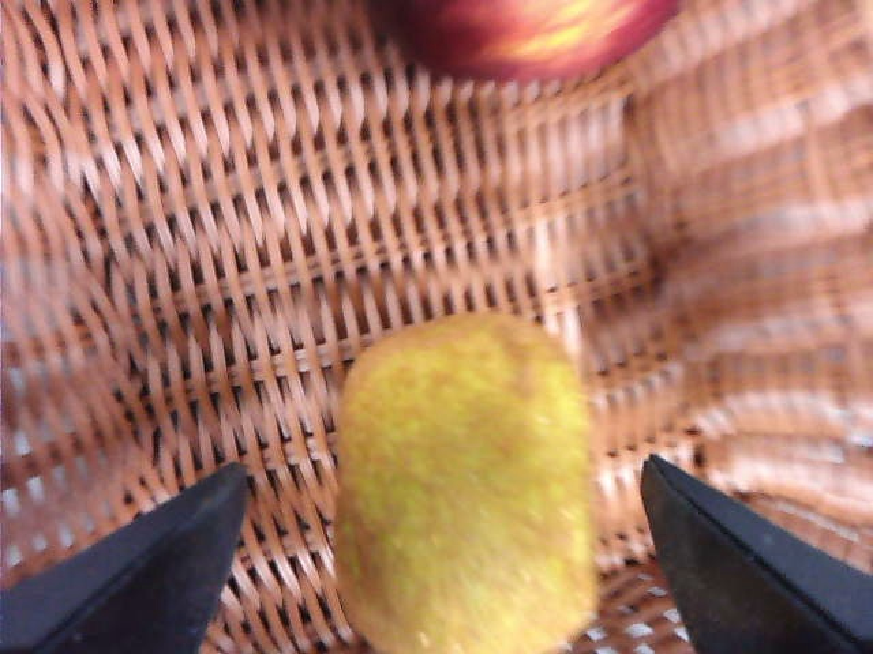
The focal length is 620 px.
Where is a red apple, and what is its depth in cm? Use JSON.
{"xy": [525, 27], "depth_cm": 11.0}
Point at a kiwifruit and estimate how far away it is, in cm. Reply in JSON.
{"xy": [464, 477], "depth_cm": 10.5}
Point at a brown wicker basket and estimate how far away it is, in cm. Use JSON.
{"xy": [205, 205], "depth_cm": 14.6}
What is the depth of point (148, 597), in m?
0.09
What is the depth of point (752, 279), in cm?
13.5
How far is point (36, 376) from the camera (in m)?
0.12
